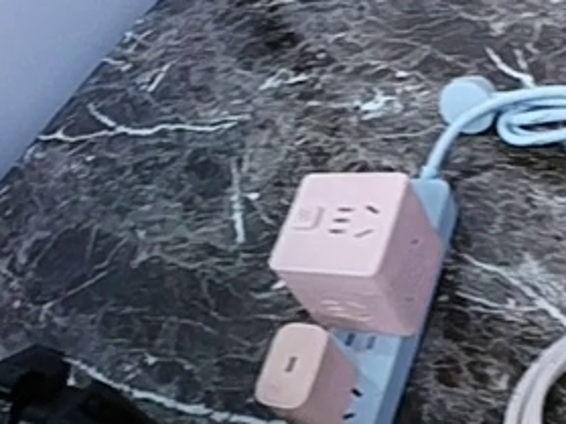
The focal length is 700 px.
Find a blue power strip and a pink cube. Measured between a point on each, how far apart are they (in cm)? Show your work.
Blue power strip: at (384, 358), depth ≈ 34.6 cm
Pink cube: at (358, 250), depth ≈ 31.4 cm
Difference across the image ≈ 5.6 cm
Depth difference = 34.6 − 31.4 = 3.2 cm
Total distance = √(difference across the image² + depth difference²) = √(5.6² + 3.2²) = 6.4 cm
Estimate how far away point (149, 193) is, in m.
0.567
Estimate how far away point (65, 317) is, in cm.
53.4
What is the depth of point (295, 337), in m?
0.326
